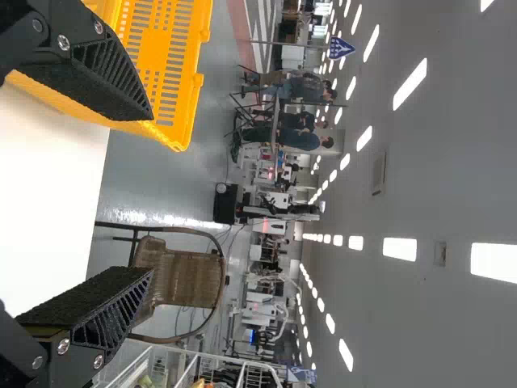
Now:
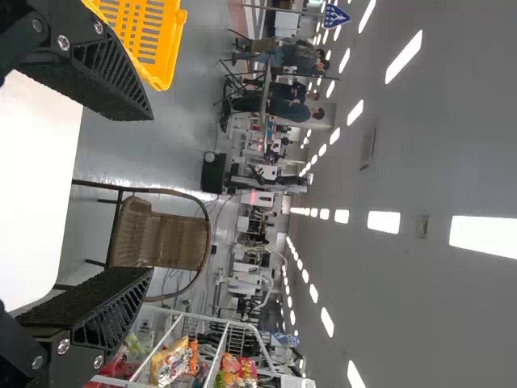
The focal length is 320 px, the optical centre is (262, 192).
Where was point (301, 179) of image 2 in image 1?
[313, 208]
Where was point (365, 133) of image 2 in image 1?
[375, 159]
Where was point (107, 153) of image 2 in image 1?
[123, 191]
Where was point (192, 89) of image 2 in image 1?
[204, 123]
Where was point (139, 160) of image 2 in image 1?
[153, 195]
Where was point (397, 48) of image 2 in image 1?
[402, 75]
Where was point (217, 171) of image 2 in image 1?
[229, 202]
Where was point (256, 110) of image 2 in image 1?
[266, 140]
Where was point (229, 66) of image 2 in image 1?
[238, 99]
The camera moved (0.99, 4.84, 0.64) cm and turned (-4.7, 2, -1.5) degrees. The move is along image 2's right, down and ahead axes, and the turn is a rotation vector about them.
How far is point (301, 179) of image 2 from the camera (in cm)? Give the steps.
In image 1: (313, 208)
Lens distortion: small
Without the rotation = (313, 208) rotated by (4.7, -2, 1.5) degrees = (301, 183)
Shift in y = 183 - 179 = 4 px, too small to triangulate
Depth ~ 467.4 cm
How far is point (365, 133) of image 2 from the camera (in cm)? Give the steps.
In image 1: (375, 159)
Lens distortion: small
Without the rotation = (375, 159) rotated by (4.7, -2, 1.5) degrees = (365, 136)
Shift in y = 136 - 133 = 3 px, too small to triangulate
Depth ~ 607.6 cm
